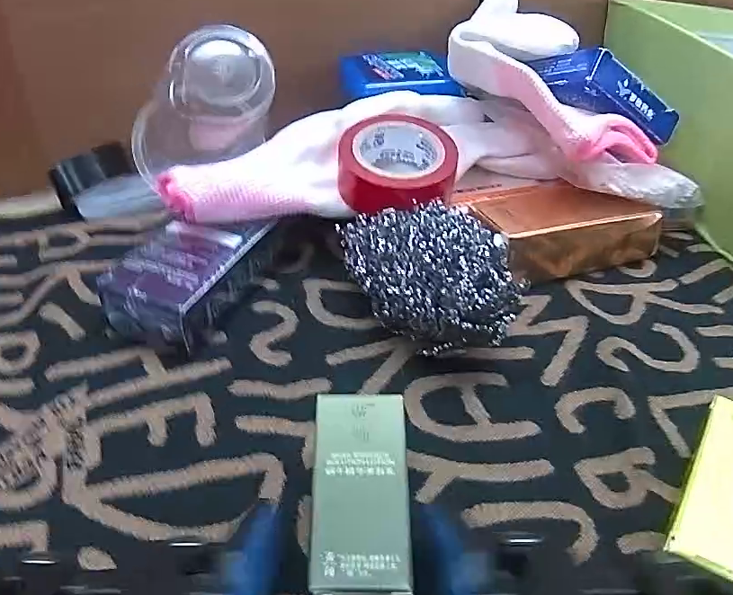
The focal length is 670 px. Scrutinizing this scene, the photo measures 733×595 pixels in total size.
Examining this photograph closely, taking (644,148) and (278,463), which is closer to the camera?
(278,463)

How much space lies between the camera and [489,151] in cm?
26.5

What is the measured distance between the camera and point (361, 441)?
0.14m

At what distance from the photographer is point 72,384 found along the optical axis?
19.9 centimetres

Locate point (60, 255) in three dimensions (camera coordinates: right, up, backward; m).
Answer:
(-0.129, 0.020, -0.263)

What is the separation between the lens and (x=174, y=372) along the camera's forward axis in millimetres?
206

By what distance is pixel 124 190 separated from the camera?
0.967 feet

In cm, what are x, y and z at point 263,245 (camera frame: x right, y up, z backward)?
(-3.7, 1.9, -23.9)

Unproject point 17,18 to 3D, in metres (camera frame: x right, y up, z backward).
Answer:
(-0.164, 0.137, -0.268)

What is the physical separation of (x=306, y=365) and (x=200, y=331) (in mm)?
37

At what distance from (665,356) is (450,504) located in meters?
0.10

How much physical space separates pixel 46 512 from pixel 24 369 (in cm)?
6.4

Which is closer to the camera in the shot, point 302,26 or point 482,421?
point 482,421

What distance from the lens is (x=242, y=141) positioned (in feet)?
0.84

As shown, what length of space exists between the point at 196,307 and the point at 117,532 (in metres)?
0.08

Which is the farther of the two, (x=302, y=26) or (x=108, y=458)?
(x=302, y=26)

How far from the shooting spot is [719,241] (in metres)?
0.27

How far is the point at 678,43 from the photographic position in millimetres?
276

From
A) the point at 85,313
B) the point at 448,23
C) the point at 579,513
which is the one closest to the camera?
the point at 579,513

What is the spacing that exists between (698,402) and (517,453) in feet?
0.22

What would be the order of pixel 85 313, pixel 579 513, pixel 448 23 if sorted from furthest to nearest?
pixel 448 23
pixel 85 313
pixel 579 513

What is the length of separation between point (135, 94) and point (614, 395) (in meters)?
0.26

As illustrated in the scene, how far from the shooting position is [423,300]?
0.653ft
